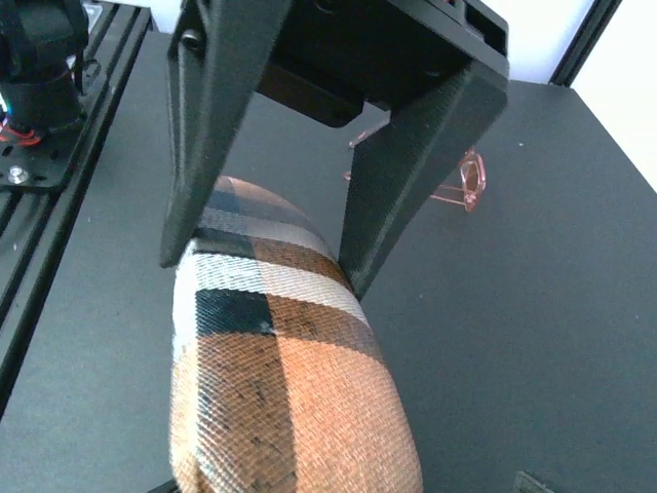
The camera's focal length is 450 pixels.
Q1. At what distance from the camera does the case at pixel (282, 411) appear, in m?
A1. ~0.086m

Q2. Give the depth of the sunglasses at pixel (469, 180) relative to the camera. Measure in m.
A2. ~0.502m

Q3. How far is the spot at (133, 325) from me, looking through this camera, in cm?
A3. ~34.7cm

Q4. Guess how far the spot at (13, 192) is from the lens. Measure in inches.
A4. ~16.2in

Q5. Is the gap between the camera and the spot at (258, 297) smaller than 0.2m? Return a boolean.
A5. True

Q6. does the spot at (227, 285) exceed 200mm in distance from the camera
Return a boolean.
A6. False

